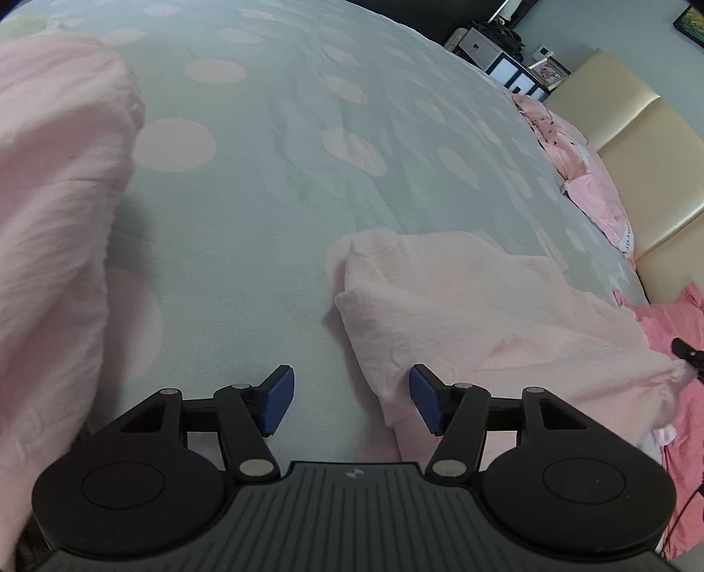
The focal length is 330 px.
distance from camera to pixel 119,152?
Around 0.073 m.
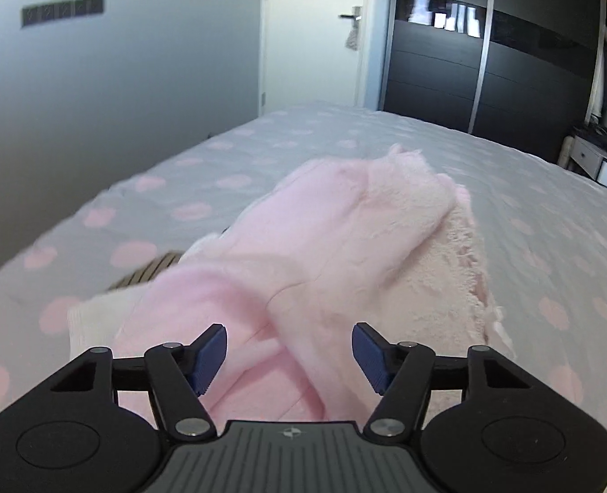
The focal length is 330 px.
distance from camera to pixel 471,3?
Around 1.579 m.
